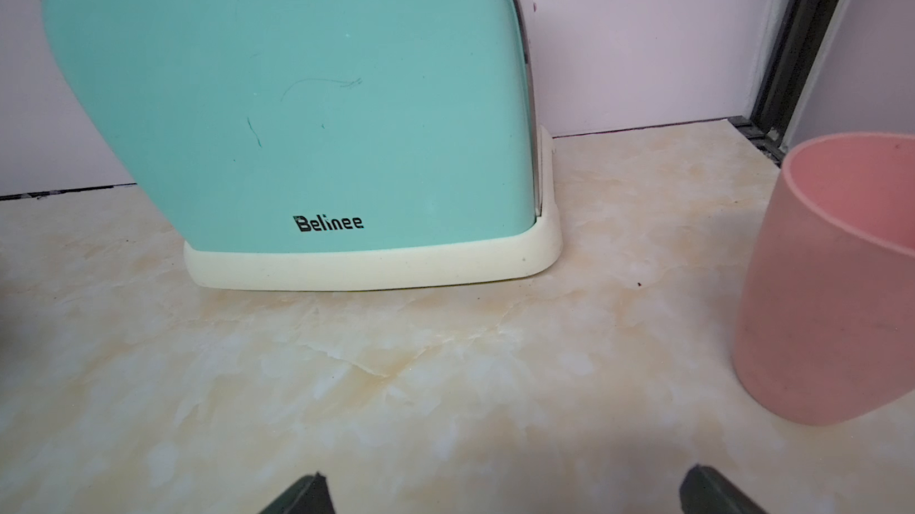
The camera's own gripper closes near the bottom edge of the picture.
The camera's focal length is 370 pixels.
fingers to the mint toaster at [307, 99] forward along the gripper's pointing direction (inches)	6
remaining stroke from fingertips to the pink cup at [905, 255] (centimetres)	4
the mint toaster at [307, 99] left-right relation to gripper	left
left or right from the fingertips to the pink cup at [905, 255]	right
